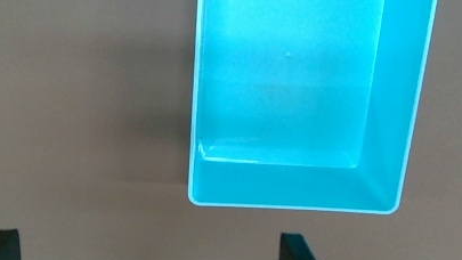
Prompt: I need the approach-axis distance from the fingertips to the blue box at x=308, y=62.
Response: 0.406 metres

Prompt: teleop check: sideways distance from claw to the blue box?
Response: right 0.175 metres

